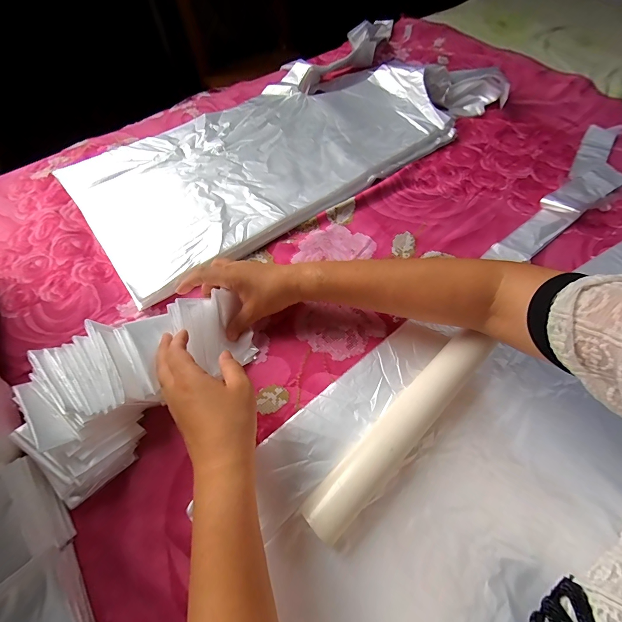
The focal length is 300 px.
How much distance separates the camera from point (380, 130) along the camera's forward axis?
53.6 cm

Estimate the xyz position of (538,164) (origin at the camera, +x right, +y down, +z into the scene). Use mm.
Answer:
(383, -246, 508)

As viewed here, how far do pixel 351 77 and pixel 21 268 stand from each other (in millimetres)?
686

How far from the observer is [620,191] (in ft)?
1.531

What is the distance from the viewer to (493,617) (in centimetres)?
24.9

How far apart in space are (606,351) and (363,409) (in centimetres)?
20.5

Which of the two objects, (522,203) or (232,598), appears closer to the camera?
(232,598)

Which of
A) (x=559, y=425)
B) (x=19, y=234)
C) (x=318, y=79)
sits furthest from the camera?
(x=318, y=79)

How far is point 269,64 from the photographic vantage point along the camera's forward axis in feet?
3.691

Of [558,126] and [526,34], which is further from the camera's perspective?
[526,34]

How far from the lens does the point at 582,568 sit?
0.259 metres

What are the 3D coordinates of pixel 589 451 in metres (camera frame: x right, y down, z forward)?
(0.287, 0.145, 0.310)

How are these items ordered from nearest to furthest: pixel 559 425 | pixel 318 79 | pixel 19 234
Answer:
pixel 559 425, pixel 19 234, pixel 318 79

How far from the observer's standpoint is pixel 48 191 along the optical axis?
0.476 meters

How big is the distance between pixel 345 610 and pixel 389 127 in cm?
65.4

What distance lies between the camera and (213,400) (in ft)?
0.787

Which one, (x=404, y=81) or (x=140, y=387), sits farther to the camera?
(x=404, y=81)

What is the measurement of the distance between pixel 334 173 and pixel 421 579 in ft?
1.674

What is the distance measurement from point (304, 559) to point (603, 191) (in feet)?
2.122

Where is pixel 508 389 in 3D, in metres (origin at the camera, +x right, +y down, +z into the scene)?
(0.221, 0.088, 0.337)

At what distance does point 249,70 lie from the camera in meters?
1.114

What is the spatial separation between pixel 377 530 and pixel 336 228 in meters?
0.369

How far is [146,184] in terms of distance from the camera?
1.555 feet
